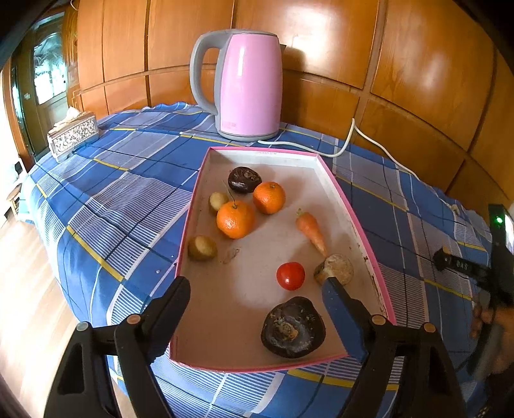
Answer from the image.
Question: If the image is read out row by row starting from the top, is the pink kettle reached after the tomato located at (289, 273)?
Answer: no

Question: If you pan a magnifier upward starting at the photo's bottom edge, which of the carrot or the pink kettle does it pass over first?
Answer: the carrot

